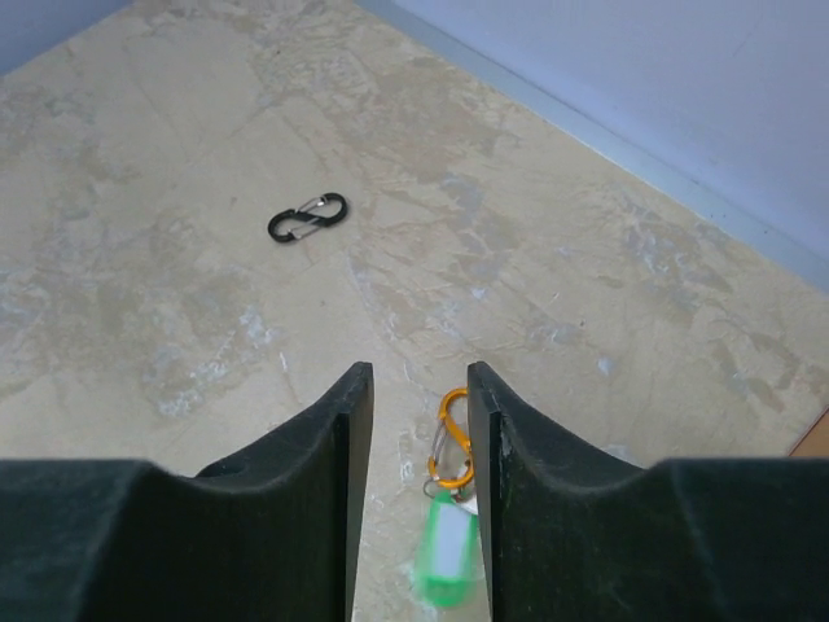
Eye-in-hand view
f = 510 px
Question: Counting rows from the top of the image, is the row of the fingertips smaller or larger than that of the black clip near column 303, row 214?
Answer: Larger.

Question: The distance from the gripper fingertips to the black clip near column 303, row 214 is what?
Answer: 19.8 centimeters.

